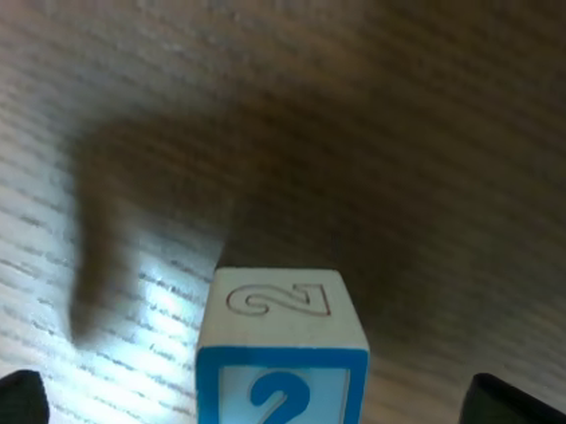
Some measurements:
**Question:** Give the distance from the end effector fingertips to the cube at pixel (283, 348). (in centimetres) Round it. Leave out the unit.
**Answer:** 3

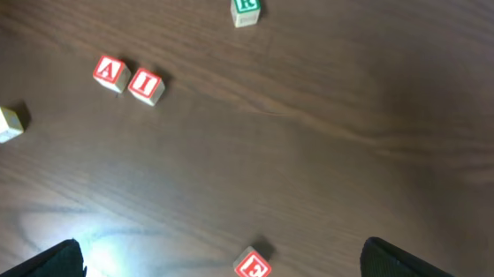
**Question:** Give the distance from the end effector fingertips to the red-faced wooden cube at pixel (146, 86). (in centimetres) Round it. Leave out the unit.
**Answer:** 28

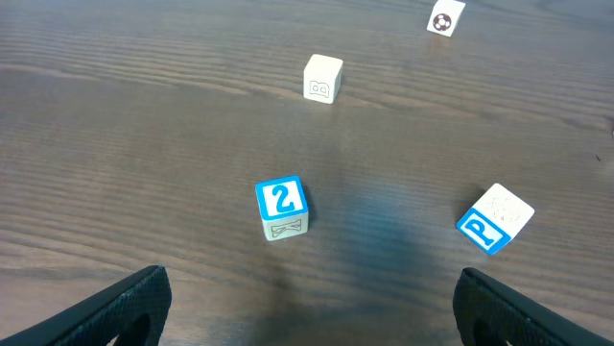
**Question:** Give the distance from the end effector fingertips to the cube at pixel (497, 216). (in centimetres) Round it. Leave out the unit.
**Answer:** 16

